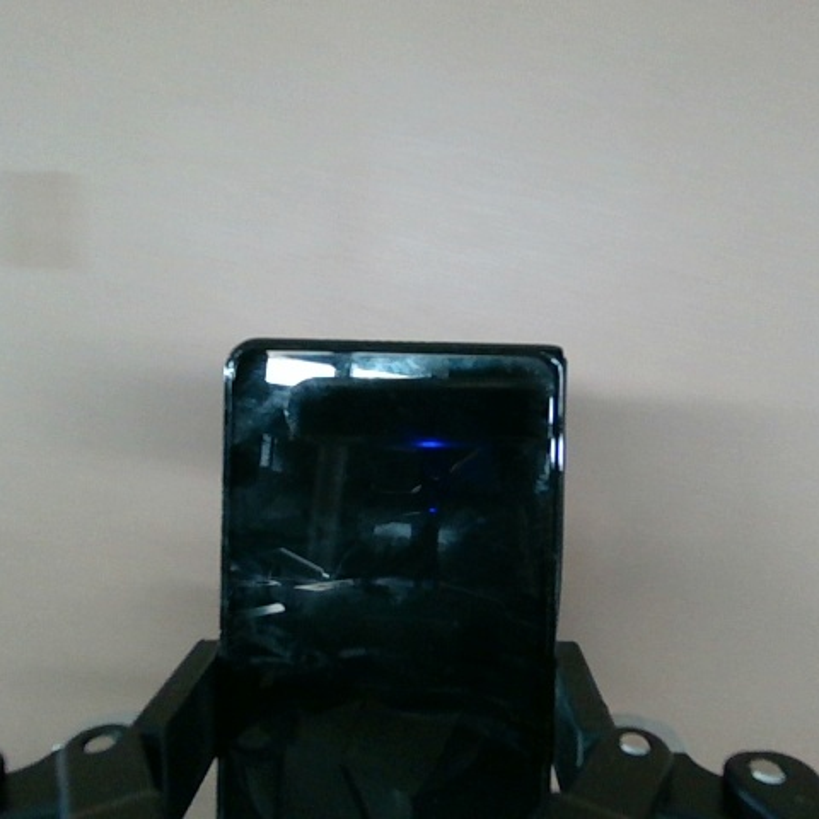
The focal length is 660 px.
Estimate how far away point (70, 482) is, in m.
0.22
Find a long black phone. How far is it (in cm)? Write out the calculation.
Position in the image: (394, 470)
Edges: (223, 578), (559, 585)
Size in the image = √((559 - 223)² + (585 - 578)²) = 336 px
True size ≈ 6.8 cm
Depth = focal length × true size / size in the image = 660 × 6.8 / 336 = 13.4 cm
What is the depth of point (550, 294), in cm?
20.8
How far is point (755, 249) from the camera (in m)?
0.21
